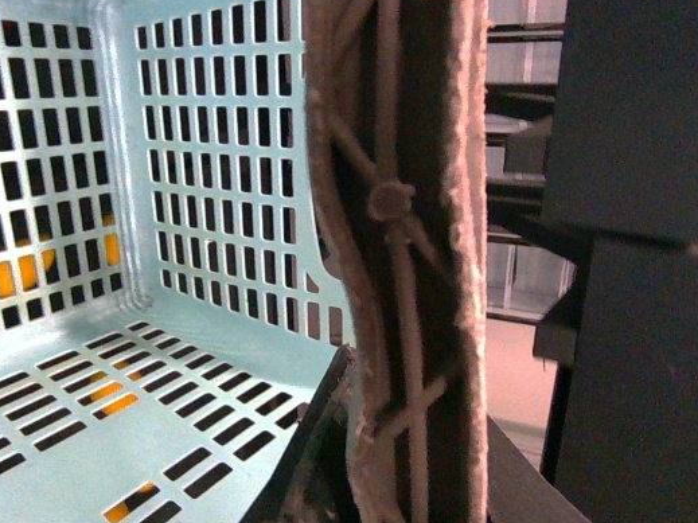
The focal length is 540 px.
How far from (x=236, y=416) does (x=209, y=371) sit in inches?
1.79

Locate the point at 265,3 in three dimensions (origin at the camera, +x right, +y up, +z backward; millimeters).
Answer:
(-43, 132, -269)

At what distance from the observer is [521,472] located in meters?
0.074

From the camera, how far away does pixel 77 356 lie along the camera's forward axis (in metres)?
0.320

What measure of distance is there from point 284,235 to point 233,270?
4.9 centimetres

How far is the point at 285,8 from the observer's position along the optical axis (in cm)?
26.5

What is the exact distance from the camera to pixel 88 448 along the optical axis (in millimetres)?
255

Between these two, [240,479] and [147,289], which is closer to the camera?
[240,479]

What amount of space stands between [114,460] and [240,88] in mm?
200

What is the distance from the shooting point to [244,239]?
1.042ft

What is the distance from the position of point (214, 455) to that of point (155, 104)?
205 millimetres

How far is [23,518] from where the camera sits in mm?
219

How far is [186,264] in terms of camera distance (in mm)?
348

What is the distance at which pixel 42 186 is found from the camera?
11.87 inches

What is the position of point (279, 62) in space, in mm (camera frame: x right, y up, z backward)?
(-36, 103, -274)

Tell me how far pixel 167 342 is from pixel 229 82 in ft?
0.548

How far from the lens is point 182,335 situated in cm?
34.5

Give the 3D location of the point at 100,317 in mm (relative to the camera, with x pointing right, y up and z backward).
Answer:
(-165, -37, -350)

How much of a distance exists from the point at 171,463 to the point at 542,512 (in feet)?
0.734

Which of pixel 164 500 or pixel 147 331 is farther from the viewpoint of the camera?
pixel 147 331
